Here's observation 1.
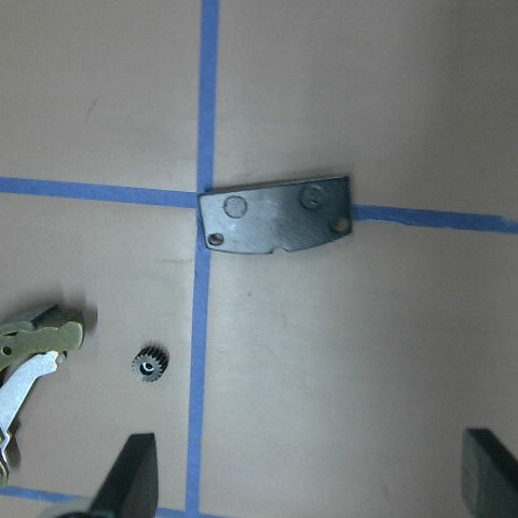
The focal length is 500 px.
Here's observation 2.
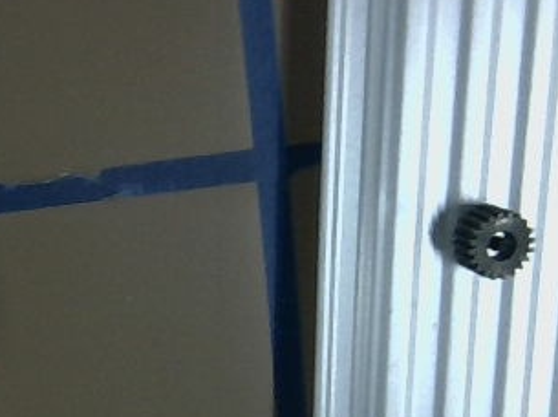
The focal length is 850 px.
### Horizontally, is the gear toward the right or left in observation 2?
right

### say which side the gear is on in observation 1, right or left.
left

